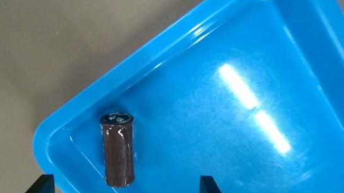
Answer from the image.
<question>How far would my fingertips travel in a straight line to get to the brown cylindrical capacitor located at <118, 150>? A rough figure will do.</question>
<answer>5 centimeters.</answer>
